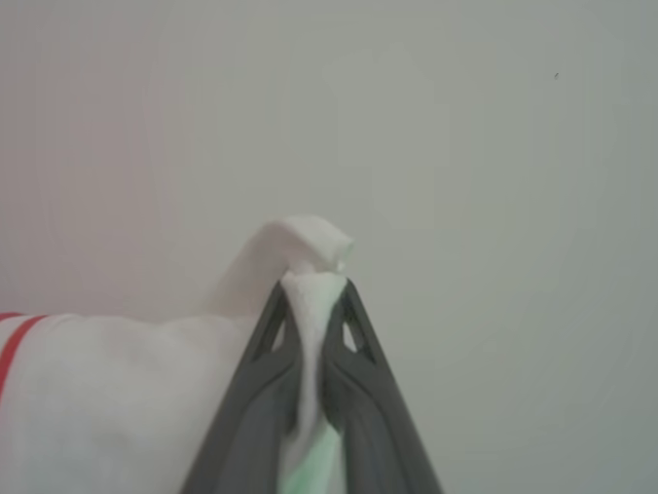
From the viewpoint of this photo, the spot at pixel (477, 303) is 24 cm away.
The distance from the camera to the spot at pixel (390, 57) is 23 cm.
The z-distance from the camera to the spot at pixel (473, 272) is 24 cm.
